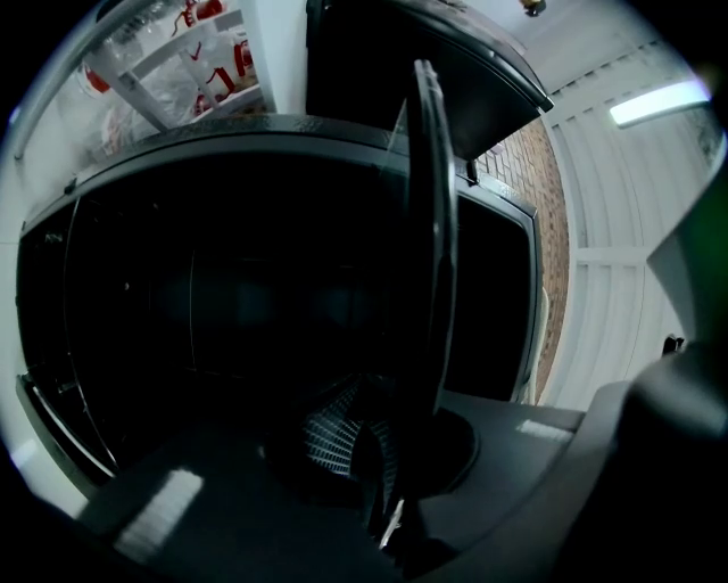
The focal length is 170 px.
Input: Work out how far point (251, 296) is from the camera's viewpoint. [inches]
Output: about 13.2 in
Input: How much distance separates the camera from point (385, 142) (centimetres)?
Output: about 8.7 cm
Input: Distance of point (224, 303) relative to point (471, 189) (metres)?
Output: about 0.460 m
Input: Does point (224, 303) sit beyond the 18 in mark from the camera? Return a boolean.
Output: false
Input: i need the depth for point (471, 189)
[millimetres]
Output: about 102 mm
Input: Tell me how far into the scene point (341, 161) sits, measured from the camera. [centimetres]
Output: about 8.3 cm
